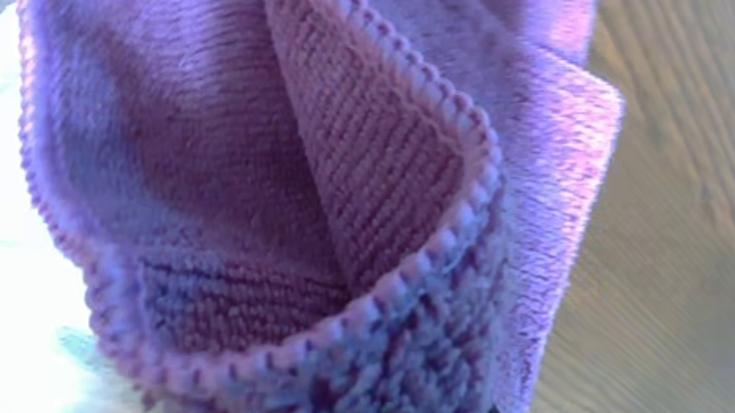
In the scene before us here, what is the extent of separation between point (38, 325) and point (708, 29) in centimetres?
36.0

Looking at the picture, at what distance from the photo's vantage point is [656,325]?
34.0cm

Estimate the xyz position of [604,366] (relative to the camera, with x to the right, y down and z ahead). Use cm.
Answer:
(15.4, 10.4, 32.5)

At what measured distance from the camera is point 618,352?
1.077 feet

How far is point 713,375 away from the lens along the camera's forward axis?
393 millimetres

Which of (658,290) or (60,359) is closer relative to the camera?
(60,359)

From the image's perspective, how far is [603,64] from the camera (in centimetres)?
25.6

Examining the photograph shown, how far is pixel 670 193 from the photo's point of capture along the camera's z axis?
30.9 centimetres

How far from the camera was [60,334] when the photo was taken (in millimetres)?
182

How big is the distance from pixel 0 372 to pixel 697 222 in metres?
0.38

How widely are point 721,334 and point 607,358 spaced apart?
13.5 centimetres

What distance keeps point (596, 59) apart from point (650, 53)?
0.04 meters

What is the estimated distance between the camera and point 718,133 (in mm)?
315

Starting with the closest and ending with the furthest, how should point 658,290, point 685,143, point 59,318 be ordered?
point 59,318
point 685,143
point 658,290

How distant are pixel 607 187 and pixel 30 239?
0.27 m

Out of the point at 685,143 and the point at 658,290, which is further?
the point at 658,290

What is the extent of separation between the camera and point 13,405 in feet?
0.60

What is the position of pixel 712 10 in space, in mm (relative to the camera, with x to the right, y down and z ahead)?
(204, -116, 281)

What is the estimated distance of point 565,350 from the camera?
30.3cm

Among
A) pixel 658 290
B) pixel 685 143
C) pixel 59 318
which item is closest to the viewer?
pixel 59 318

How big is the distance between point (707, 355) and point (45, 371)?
0.43 m

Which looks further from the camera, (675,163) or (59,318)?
(675,163)

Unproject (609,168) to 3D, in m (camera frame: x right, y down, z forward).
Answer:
(0.136, -0.021, 0.278)
